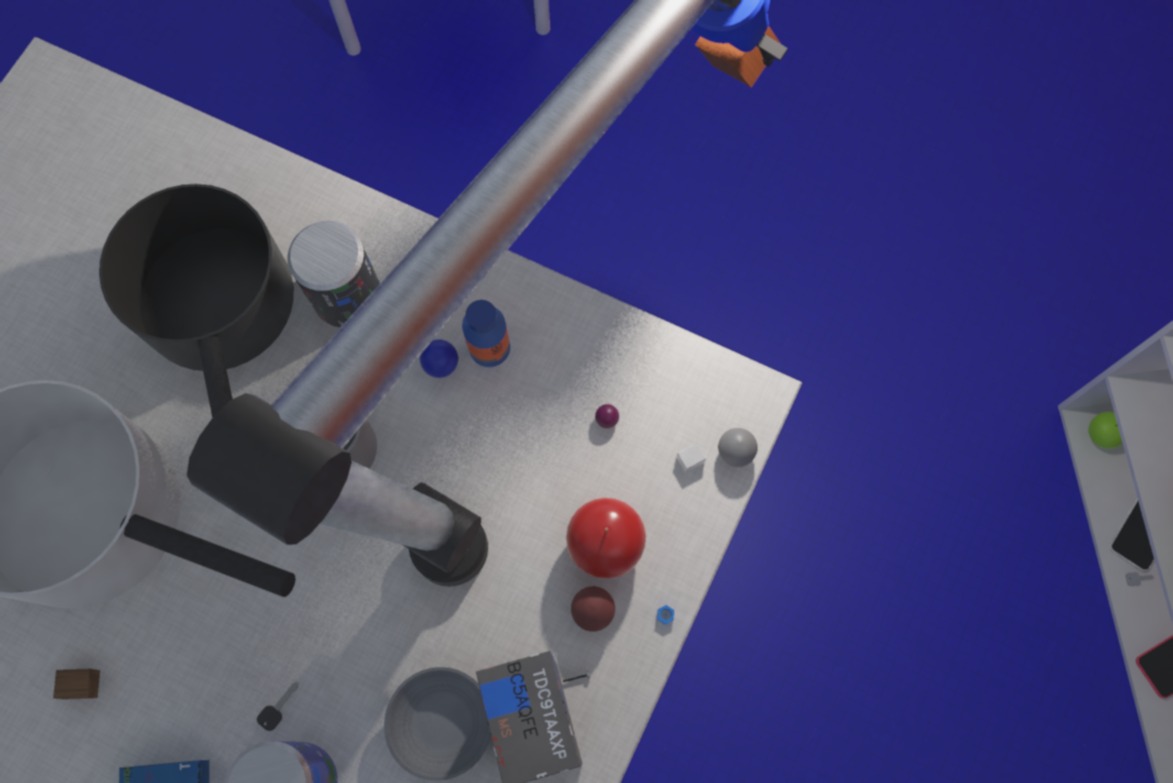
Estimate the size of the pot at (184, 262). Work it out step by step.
Actual span ~ 19.1 cm
Edge pixels: (132, 207), (266, 347)
Apparent span = sqrt((266 - 132)**2 + (347 - 207)**2) = 194 px
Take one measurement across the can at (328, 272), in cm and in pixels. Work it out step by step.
Actual span ~ 7.1 cm
Edge pixels: (302, 290), (364, 250)
Apparent span = sqrt((364 - 302)**2 + (290 - 250)**2) = 74 px
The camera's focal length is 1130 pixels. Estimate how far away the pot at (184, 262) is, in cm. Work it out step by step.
Depth = focal length * actual span / apparent span = 1130 * 19.1 / 194 = 111.3 cm
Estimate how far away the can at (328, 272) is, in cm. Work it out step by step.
Depth = focal length * actual span / apparent span = 1130 * 7.1 / 74 = 108.4 cm
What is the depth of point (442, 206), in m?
2.147
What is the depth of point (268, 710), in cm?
107.0
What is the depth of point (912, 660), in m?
1.888
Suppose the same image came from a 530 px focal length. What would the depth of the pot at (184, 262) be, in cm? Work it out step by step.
Depth = focal length * actual span / apparent span = 530 * 19.1 / 194 = 52.2 cm
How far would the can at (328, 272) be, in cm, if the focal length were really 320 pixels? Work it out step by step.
Depth = focal length * actual span / apparent span = 320 * 7.1 / 74 = 30.7 cm
